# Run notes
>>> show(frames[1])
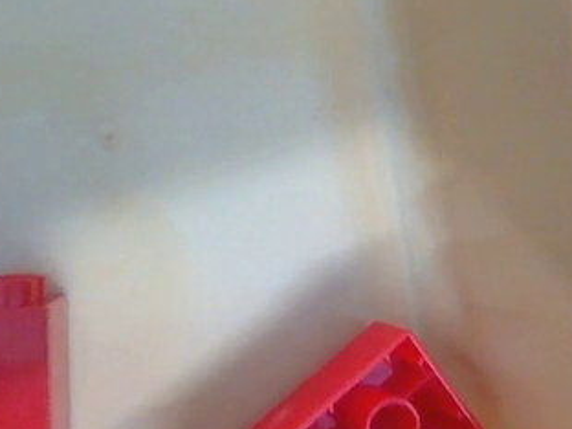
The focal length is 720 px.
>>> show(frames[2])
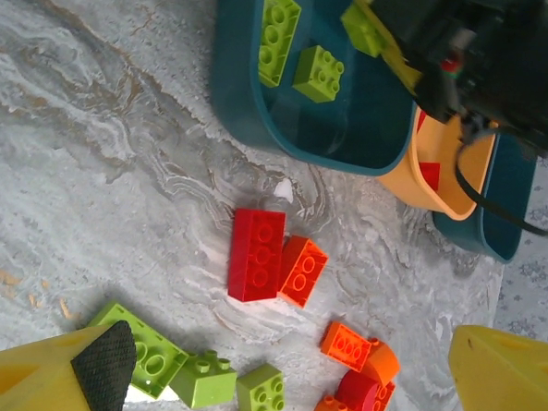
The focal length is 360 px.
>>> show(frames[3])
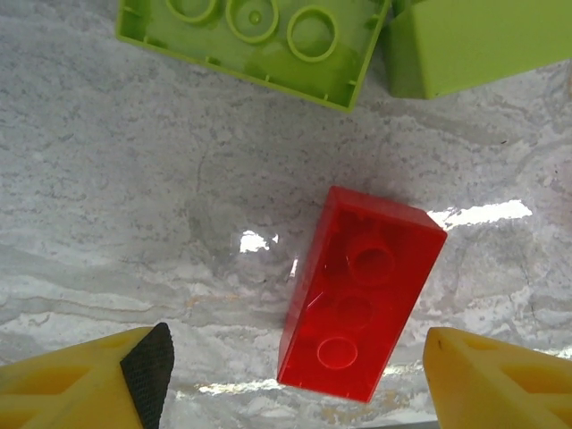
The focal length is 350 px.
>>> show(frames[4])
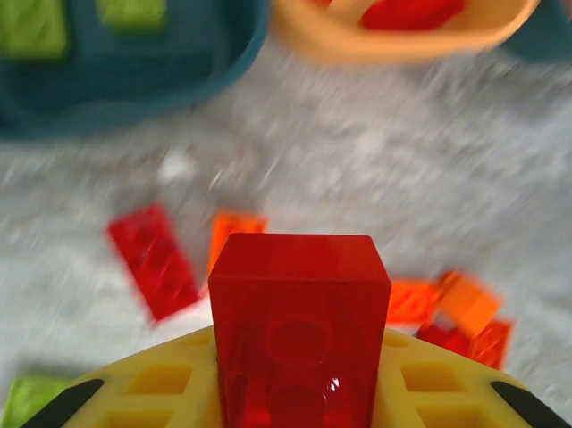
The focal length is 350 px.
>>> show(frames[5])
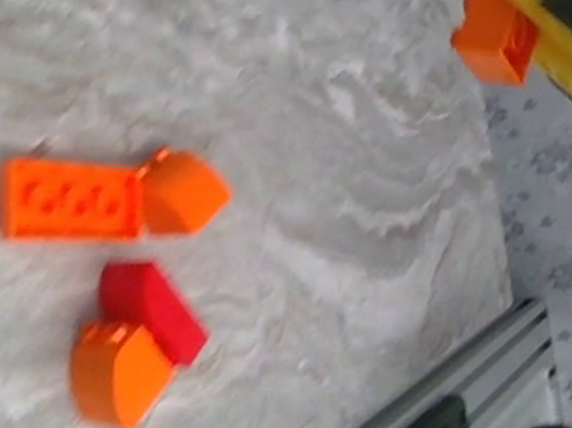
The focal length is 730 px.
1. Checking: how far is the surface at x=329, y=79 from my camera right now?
469 mm.
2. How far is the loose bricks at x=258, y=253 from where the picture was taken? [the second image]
260 mm.
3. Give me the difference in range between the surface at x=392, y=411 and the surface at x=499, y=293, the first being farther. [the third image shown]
21 mm.
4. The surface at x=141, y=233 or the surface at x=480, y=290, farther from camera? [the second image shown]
The surface at x=480, y=290.
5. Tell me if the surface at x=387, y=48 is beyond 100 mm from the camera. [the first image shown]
Yep.
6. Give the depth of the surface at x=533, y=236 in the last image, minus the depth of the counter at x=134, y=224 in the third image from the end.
616 mm.
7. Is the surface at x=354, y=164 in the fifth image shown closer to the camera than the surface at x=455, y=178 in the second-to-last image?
Nope.
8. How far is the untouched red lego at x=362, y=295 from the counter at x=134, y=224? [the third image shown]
79 mm.
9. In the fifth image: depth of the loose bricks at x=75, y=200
301 mm.
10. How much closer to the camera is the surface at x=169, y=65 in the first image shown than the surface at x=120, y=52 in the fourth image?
42 mm.
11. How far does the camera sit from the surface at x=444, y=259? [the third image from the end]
122 mm.
